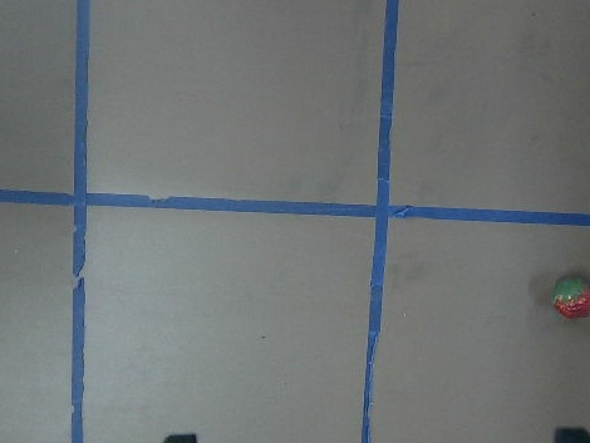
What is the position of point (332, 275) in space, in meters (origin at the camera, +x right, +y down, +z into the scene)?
(0.031, 0.045, 0.478)

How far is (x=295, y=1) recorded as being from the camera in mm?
462

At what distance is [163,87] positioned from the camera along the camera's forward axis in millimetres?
468

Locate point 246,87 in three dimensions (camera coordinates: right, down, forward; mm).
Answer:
(-38, -106, 468)

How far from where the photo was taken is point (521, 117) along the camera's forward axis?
1.531ft

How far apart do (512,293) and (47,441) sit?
0.407m

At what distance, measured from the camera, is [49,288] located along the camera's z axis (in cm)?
48.1

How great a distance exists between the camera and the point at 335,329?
0.482 meters

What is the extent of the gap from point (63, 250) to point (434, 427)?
0.341 m

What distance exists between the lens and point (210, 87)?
0.468m

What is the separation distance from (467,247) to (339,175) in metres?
0.122

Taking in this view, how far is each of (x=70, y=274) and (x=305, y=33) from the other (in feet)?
0.884

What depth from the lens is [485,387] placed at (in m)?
0.484

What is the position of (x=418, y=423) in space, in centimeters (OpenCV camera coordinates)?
(10.5, 17.2, 48.7)

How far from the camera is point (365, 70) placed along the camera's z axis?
18.33 inches

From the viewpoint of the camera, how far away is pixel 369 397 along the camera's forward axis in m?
0.486

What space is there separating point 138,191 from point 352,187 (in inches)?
6.74

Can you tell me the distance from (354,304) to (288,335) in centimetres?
6.1
